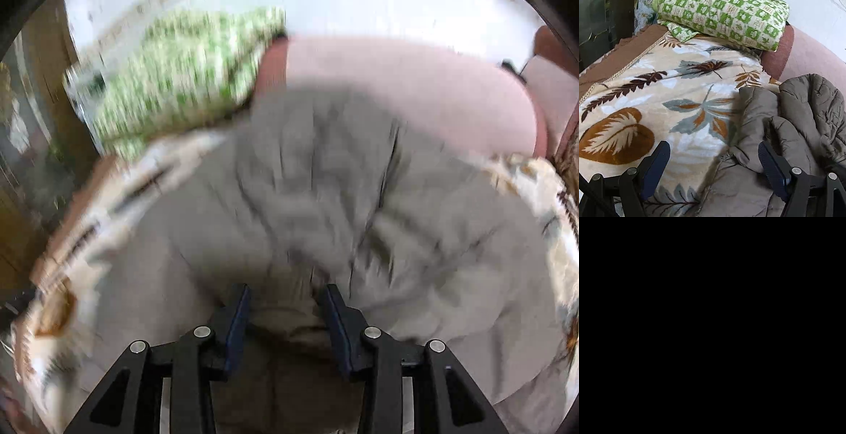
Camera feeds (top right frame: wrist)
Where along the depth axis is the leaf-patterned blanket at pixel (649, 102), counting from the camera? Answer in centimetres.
Around 26.2 cm.

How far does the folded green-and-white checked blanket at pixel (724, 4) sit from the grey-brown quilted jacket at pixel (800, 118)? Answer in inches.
Looks like 15.8 in.

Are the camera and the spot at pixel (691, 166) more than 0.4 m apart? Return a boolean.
False

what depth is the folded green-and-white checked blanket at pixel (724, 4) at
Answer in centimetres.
Estimated at 35.1 cm.

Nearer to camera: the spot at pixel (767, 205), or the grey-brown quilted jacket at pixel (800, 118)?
That would be the spot at pixel (767, 205).

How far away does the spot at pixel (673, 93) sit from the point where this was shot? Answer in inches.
11.9 in or so.

